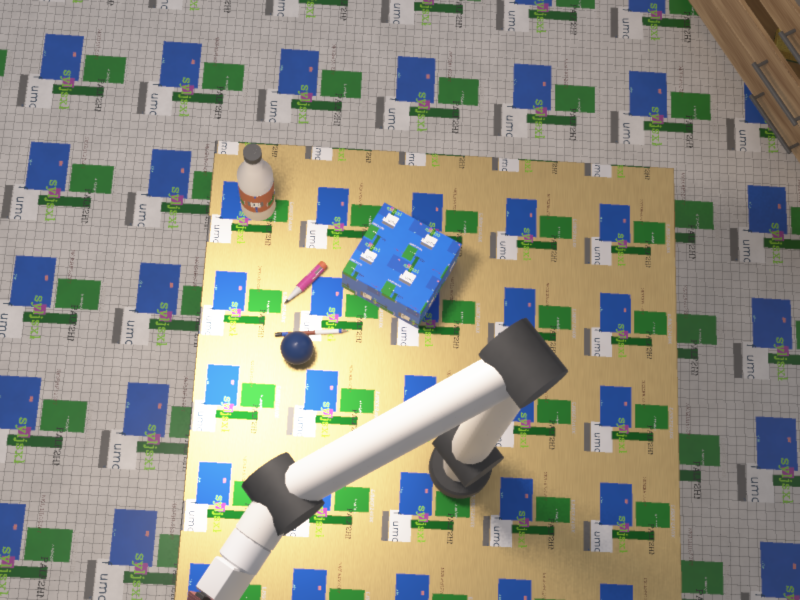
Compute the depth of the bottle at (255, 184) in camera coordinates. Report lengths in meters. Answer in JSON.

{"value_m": 2.33}

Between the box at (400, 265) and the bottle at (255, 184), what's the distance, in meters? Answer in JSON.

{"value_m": 0.28}

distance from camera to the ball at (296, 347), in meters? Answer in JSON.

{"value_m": 2.35}

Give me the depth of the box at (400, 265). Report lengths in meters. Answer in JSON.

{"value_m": 2.38}

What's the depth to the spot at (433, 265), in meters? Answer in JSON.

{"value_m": 2.38}

